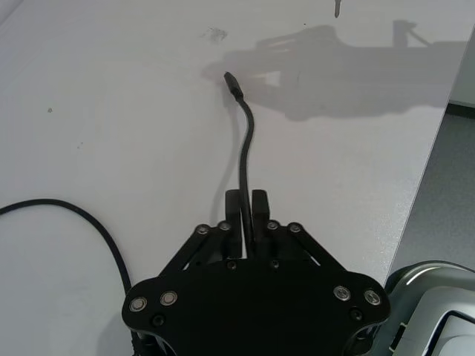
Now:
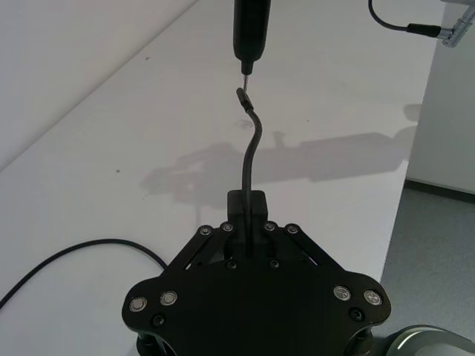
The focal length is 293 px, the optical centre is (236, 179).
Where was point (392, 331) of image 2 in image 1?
[403, 265]
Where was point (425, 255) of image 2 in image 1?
[449, 187]
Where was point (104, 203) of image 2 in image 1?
[29, 155]
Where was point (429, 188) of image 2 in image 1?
[464, 109]
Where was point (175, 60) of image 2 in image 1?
out of view
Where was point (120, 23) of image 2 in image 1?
out of view
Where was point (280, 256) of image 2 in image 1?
on the gripper
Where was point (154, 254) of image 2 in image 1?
[85, 223]
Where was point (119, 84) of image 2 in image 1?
out of view
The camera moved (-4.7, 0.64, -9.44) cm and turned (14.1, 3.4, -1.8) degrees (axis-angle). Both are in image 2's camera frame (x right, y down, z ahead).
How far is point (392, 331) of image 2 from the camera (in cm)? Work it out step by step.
Same point in image 1: (403, 265)
Lens distortion: small
Without the rotation = (403, 265) rotated by (-14.1, -3.4, 1.8) degrees = (394, 352)
Shift in y = 352 - 331 = 21 px
Pixels from centre = 352 - 179 = 173 px
Depth = (focal length * move down - pixels from centre * move ahead) / shift = (293 * 0.64 - 173 * (-9.44)) / 21 = (187.52 - (-1633.12)) / 21 = 1820.64 / 21 = 86.7 cm
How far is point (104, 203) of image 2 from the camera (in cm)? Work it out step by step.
Same point in image 1: (29, 155)
Lens distortion: small
Without the rotation = (29, 155) rotated by (-14.1, -3.4, 1.8) degrees = (0, 221)
Shift in x = 0 - 104 = -104 px
Pixels from centre = 0 - 236 = -236 px
Depth = (focal length * move right - pixels from centre * move ahead) / shift = (293 * (-4.7) - (-236) * (-9.44)) / (-104) = (-1377.1 - 2227.84) / (-104) = -3604.94 / (-104) = 34.7 cm
